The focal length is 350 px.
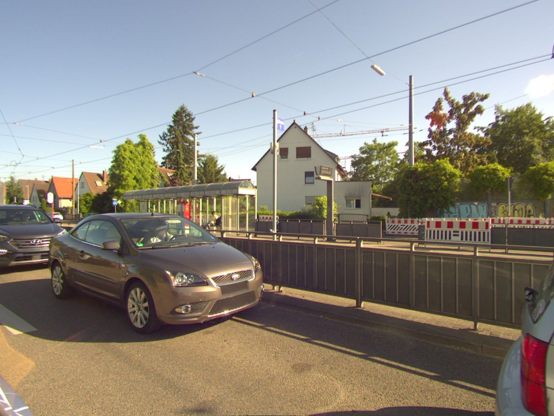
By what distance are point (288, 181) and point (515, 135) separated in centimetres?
2665

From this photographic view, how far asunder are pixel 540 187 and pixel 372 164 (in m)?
37.2

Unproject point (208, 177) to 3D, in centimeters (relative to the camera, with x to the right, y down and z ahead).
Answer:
(-1318, -579, 6648)

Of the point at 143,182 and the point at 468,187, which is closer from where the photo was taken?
the point at 468,187

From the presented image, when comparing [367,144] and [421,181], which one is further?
[367,144]

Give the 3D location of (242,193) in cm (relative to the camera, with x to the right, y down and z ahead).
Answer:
(-181, -76, 1817)

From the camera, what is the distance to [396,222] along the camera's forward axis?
71.2 feet

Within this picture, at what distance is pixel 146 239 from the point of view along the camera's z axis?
589cm

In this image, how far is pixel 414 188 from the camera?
74.0 ft

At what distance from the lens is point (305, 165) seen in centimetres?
3941

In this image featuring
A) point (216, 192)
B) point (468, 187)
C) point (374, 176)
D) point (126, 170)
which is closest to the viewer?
point (216, 192)

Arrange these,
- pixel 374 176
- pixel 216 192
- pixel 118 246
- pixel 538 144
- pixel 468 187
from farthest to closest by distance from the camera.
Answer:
pixel 374 176, pixel 538 144, pixel 468 187, pixel 216 192, pixel 118 246

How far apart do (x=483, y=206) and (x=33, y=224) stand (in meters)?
22.6

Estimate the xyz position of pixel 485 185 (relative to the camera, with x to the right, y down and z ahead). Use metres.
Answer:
(12.28, -1.27, 20.76)

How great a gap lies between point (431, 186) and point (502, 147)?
27620mm

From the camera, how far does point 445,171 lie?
21.7 meters

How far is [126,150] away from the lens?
1921 inches

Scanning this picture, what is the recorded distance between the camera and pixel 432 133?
27.3 meters

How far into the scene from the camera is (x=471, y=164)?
26.1 metres

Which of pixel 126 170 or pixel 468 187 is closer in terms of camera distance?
pixel 468 187

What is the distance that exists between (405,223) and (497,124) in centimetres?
3438

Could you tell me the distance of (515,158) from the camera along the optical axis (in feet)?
138

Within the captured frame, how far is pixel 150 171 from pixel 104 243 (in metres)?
50.1
